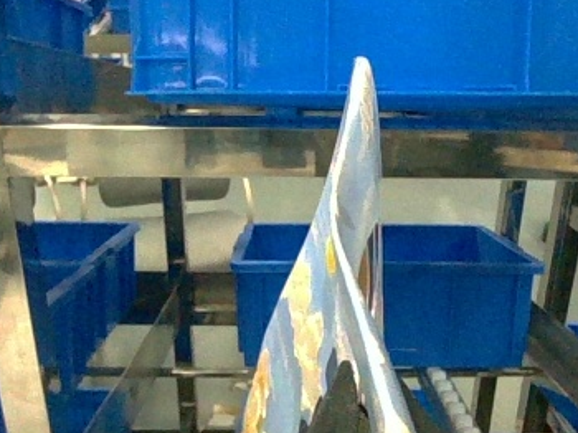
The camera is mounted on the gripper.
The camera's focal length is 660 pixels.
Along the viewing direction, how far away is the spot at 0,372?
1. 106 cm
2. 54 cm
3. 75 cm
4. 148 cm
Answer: 2
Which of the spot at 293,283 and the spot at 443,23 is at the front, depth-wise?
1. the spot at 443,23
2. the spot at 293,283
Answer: 2
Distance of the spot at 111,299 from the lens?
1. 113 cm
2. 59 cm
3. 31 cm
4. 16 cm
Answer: 1
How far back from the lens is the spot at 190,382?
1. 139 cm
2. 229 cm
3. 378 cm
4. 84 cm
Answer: 1
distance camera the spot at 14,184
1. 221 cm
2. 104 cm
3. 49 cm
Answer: 3
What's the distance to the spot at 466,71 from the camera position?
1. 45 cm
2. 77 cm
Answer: 1
